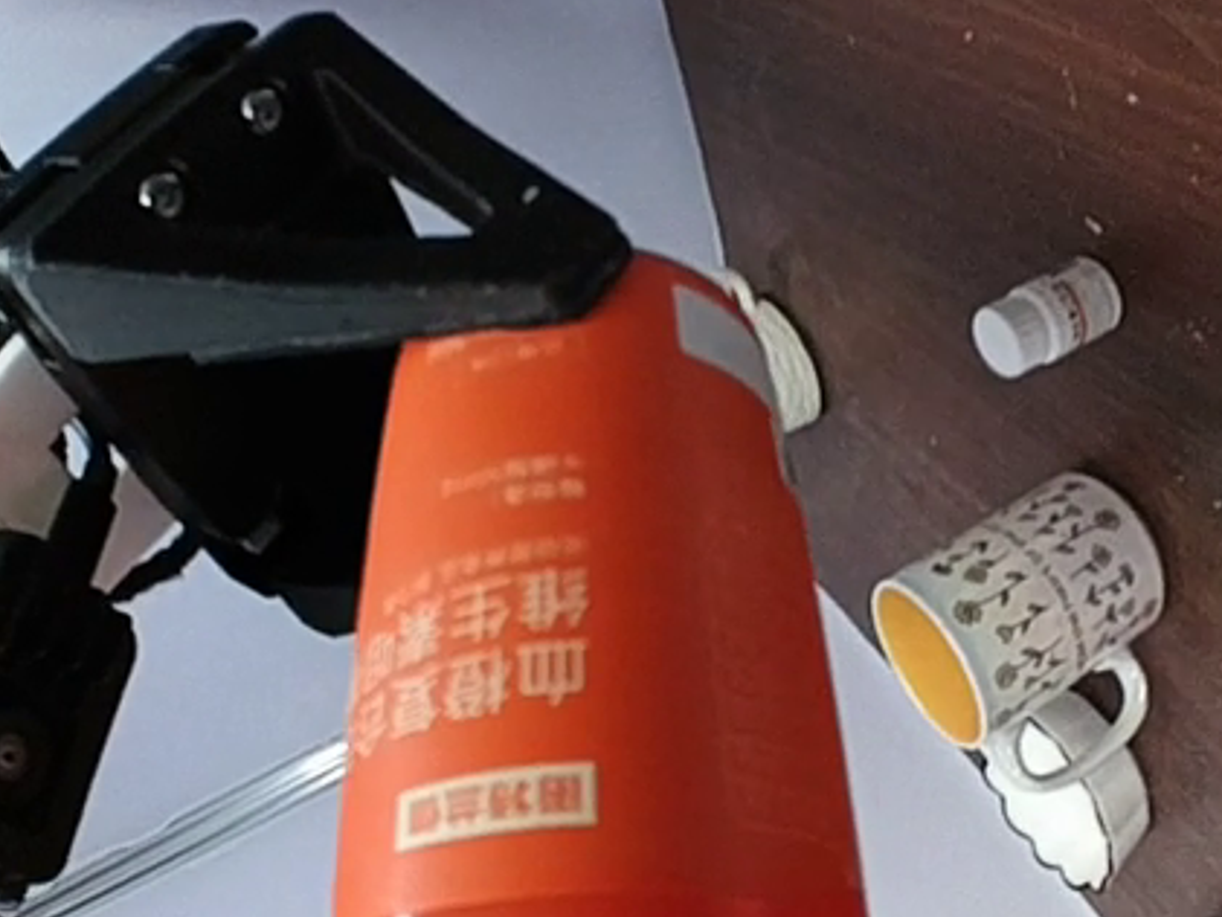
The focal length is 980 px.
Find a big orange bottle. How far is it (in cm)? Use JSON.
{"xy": [605, 903], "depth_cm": 7.3}
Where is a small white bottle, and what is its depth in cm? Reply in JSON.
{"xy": [1055, 314], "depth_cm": 34.0}
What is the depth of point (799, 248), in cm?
60.0
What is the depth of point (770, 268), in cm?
66.1
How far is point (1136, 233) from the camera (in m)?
0.320
